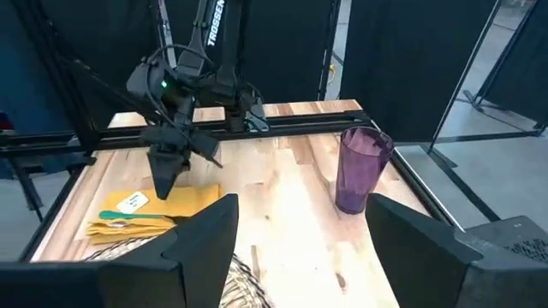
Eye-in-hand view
Input: Let me know the depth of the spot at pixel (353, 41). Measure in millimetres.
Output: Approximately 1502 millimetres.
Input: What distance separates the spot at pixel (52, 269) from the spot at pixel (373, 49) (millimetres)?
Output: Approximately 1705 millimetres.
Input: If you stretched a string from the spot at pixel (92, 181) straight to the spot at pixel (306, 134), how long would it be (millimetres)?
Output: Approximately 525 millimetres.
Input: Is the spot at pixel (466, 236) set back farther from the camera than the spot at pixel (373, 49)?
Output: No.
